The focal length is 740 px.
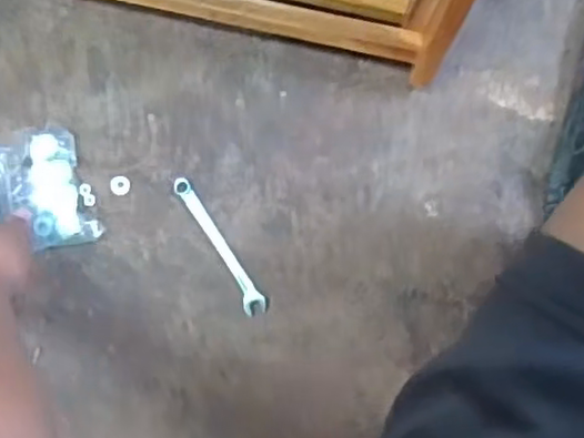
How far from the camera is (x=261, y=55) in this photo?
0.68 meters

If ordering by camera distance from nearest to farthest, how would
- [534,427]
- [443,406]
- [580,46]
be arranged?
[534,427] → [443,406] → [580,46]

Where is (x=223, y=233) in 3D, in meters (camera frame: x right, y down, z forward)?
(-0.064, 0.014, 0.679)

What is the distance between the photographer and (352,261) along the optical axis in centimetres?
68.4

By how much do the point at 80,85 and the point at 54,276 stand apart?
182mm

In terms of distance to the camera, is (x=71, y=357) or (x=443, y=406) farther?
(x=71, y=357)

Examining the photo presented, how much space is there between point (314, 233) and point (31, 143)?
273mm

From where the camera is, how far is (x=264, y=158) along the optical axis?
681 mm

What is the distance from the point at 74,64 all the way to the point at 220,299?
0.26m

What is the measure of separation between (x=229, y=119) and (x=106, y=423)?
12.17 inches

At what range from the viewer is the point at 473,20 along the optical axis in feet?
2.21

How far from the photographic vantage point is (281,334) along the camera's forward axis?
68.3 centimetres

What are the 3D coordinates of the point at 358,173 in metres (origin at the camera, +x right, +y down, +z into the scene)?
(0.058, -0.041, 0.680)

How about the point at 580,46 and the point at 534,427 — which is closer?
the point at 534,427

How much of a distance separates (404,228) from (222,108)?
0.653 ft

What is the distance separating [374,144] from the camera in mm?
678

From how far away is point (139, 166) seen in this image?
26.83 inches

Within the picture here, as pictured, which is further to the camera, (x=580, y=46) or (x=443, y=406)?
(x=580, y=46)

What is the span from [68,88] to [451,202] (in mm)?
367

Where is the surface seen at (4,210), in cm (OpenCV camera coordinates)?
(-26.2, -0.8, 65.3)

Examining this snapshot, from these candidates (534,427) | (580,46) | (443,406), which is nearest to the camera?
(534,427)

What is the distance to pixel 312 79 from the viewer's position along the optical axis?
677mm

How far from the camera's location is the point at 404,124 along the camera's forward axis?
26.94 inches
